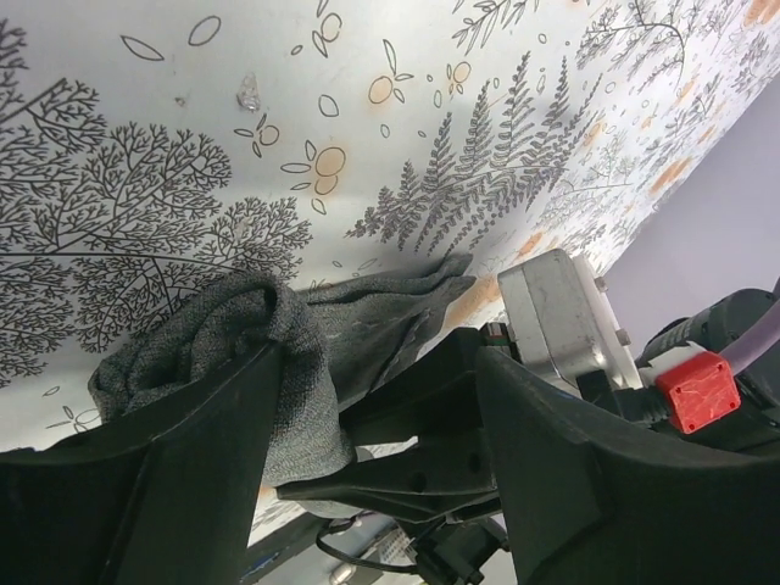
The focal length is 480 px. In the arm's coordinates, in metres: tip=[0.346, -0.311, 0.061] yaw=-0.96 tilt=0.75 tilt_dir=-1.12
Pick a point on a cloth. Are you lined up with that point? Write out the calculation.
Cloth: pixel (369, 323)
Where the gripper would land, going straight down: (298, 276)
Gap right in the image: about 0.026 m
Gap up in the image: about -0.054 m
Image right, in the arm's axes = (cos(yaw), sin(yaw)) = (cos(-0.96), sin(-0.96)) = (0.574, -0.819)
Image up, in the arm's axes = (-sin(yaw), cos(yaw)) = (0.819, 0.574)
Move = gap right * image right + gap up * image up = 0.026 * (0.574, -0.819) + (-0.054) * (0.819, 0.574) = (-0.029, -0.052) m
Target = tip + move = (0.346, -0.311) + (-0.029, -0.052) = (0.317, -0.363) m
Length of the move = sqrt((-0.029)^2 + (-0.052)^2) = 0.060 m
Lined up (within 0.02 m)? 0.060 >= 0.02, so no
